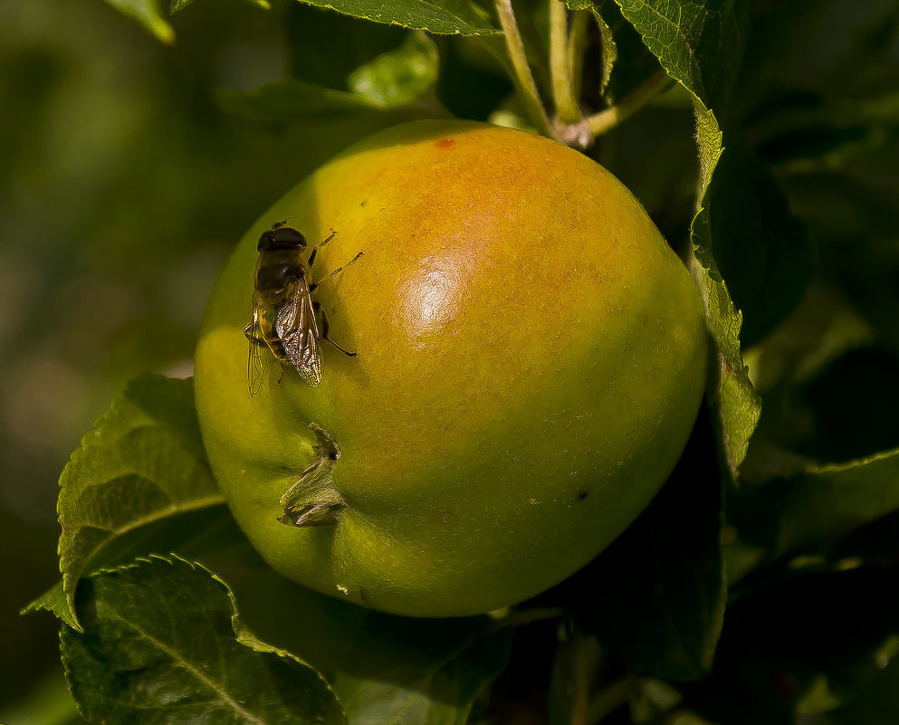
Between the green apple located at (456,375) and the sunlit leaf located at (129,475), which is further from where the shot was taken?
The sunlit leaf.

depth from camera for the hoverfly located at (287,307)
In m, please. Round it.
0.13 metres.

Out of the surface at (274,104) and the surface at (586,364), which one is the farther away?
The surface at (274,104).

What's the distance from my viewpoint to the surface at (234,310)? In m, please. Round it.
0.14 metres.

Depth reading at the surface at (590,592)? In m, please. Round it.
0.16 metres.

